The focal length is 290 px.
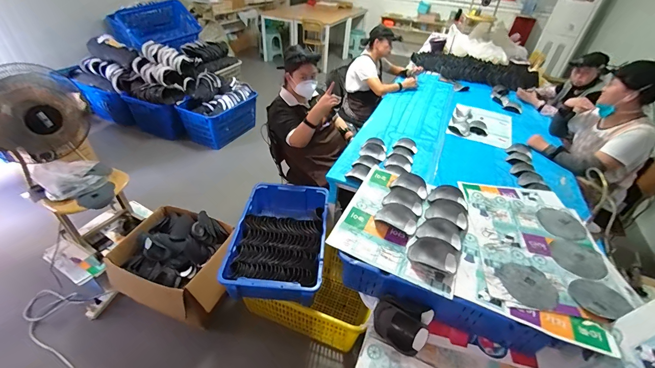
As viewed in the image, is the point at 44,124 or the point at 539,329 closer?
the point at 539,329

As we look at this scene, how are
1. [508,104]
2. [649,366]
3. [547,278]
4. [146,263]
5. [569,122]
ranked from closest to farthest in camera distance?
1. [649,366]
2. [547,278]
3. [146,263]
4. [569,122]
5. [508,104]

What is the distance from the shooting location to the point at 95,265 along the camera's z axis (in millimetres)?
1586

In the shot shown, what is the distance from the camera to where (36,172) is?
1.42 metres

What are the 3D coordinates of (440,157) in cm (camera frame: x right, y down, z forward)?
(65.0, -15.4, 169.3)

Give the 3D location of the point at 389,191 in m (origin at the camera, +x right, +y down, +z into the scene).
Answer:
(0.238, 0.030, 1.130)

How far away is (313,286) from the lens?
1233 mm

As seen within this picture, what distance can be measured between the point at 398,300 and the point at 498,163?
119.0 cm

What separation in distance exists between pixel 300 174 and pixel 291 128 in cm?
38.6

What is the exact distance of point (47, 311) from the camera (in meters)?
1.59

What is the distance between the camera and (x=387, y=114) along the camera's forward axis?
212.6cm

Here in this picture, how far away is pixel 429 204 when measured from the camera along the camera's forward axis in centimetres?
108.6

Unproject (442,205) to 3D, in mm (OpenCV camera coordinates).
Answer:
(412, 76, 1057)

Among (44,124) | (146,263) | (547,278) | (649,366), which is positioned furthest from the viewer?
(146,263)

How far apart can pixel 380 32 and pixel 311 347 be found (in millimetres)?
2389

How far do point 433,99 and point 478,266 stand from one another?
1783 mm

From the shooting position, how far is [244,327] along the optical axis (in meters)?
1.62

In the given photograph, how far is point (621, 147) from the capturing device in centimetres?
157.4

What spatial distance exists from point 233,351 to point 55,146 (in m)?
1.33

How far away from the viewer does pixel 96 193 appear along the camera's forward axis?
4.896 ft

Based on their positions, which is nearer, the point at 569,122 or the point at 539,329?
the point at 539,329

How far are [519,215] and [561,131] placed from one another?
134.1 cm

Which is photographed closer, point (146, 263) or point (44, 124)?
point (44, 124)
